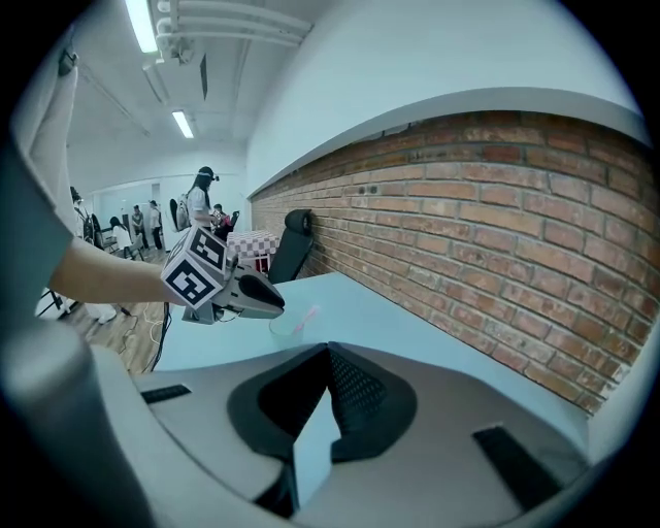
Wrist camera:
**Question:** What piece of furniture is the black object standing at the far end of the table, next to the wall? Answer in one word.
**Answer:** Chair

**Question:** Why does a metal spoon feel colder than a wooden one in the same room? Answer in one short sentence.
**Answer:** Metal conducts heat away from your hand faster than wood does.

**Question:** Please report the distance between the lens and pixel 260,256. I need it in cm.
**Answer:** 169.0 centimetres.

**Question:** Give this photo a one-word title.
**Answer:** Workspace

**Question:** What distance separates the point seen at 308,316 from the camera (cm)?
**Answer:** 50.9 centimetres.

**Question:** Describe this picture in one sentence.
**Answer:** A wide-angle view from a gripper shows a pale table beside a brick wall, with another gripper bearing black and white markers at the left and people in the room behind.

